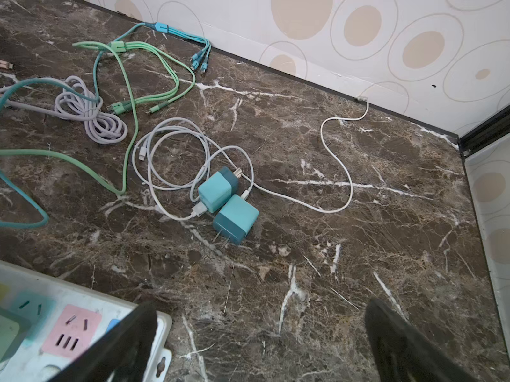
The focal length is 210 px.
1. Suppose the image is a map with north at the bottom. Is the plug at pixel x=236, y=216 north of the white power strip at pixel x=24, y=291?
no
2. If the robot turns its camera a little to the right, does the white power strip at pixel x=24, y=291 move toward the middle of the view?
no
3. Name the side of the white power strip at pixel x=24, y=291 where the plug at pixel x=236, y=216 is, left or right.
right
